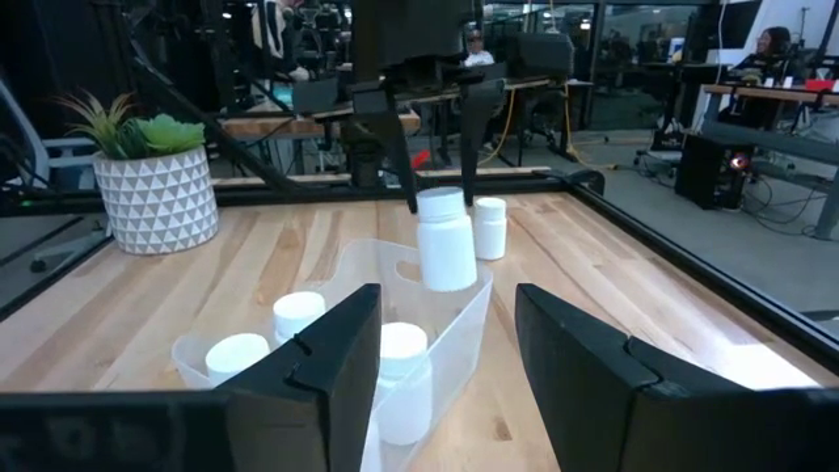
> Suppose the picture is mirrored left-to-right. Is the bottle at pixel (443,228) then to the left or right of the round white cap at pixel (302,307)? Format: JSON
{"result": "left"}
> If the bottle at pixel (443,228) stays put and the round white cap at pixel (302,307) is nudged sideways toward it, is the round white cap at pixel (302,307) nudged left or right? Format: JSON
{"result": "right"}
